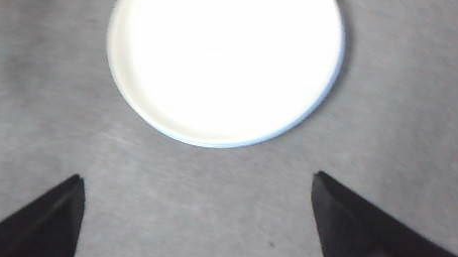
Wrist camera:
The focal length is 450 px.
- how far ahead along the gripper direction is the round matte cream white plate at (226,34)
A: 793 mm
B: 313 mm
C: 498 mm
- B: 313 mm
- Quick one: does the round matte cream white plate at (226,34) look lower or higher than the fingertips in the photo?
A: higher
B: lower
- A: higher
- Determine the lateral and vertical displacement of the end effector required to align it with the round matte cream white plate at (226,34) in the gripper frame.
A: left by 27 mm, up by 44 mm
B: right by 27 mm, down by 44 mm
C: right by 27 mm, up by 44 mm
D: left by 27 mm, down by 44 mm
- B: right by 27 mm, down by 44 mm
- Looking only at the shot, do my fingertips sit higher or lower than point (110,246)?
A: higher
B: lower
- A: higher
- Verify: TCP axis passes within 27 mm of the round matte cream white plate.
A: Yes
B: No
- B: No
